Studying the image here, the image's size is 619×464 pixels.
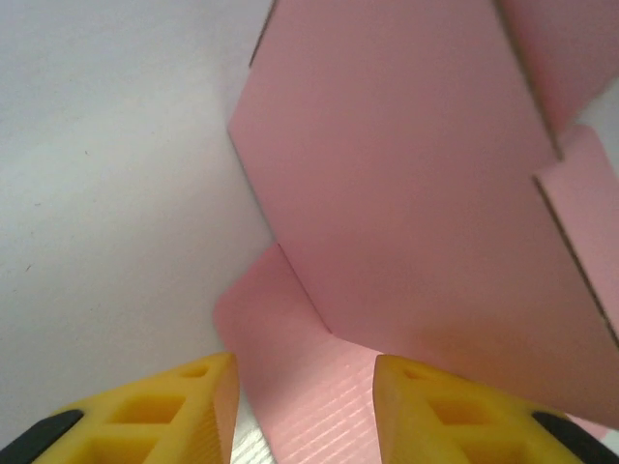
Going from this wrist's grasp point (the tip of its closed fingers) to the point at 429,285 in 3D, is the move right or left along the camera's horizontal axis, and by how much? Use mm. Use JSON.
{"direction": "right", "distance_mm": 20}

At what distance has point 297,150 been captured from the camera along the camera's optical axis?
3.46 inches

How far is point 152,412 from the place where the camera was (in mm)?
72

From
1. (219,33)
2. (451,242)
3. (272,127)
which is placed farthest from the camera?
(219,33)

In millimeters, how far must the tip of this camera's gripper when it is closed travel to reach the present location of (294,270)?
43

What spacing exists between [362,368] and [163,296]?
7.2 cm

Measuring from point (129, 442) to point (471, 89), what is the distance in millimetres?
70

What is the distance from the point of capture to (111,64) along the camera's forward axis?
0.121 metres

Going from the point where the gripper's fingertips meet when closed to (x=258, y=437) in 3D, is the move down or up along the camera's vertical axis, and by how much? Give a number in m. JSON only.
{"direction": "down", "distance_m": 0.032}

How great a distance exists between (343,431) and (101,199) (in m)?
0.110

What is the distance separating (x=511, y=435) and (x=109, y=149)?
0.125m

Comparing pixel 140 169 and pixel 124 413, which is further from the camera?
pixel 140 169

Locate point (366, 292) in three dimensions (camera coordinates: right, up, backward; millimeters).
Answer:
(15, -15, -92)

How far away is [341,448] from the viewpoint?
0.426ft

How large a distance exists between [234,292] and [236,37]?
0.303 feet

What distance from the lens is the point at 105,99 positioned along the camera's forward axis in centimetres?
11.9

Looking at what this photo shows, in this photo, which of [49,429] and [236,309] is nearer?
[49,429]

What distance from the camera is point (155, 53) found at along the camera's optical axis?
127 mm

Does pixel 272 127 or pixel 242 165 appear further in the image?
pixel 242 165

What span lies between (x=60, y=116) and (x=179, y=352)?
8.0 centimetres

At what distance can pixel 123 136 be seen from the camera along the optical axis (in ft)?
0.392

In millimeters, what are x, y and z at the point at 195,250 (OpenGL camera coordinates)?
(-36, -6, -124)

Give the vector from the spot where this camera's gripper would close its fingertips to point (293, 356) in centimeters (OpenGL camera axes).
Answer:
(-0.6, -0.7, -3.4)

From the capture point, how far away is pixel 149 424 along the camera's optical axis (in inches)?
2.37

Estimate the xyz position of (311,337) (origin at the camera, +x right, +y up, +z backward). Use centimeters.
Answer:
(0.2, -3.6, -13.0)

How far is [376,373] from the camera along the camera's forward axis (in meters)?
0.090

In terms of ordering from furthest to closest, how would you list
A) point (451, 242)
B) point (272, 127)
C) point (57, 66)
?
1. point (57, 66)
2. point (272, 127)
3. point (451, 242)
